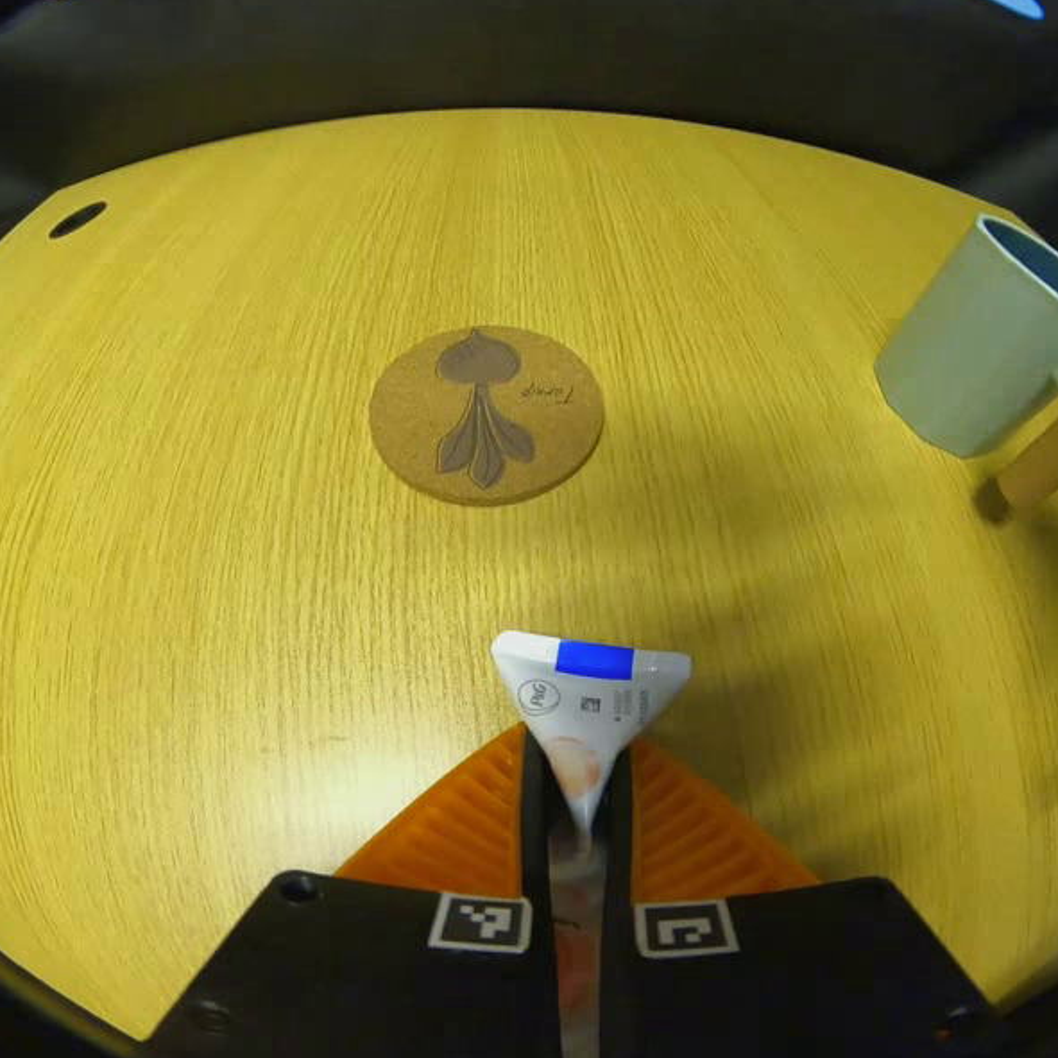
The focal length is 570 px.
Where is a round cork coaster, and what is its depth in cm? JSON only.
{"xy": [487, 396], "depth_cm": 20.0}
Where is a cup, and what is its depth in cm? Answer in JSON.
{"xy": [1005, 333], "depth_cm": 16.0}
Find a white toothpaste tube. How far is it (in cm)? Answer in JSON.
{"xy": [591, 691], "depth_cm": 12.1}
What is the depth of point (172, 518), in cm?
16.3
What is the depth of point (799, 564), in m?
0.182
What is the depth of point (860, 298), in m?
0.276
